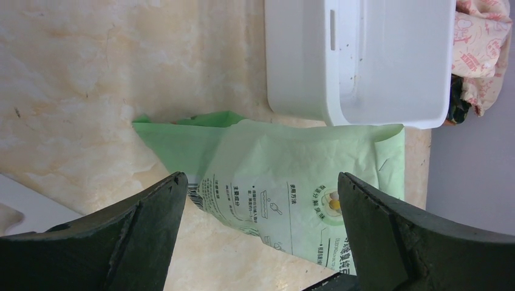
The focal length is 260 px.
Pushing the white litter box located at [358, 109] to the green printed bag located at [291, 182] moves it, in depth from the camera, closer
Considering only the image's vertical axis, the way the green printed bag located at [291, 182] lies from the white litter box located at [358, 109] is down.
Sideways direction for the green printed bag located at [291, 182] to reach alignment with the gripper, in image terms: left.
For it to be horizontally centred in the picture, the white litter box located at [358, 109] would have to travel to the left.
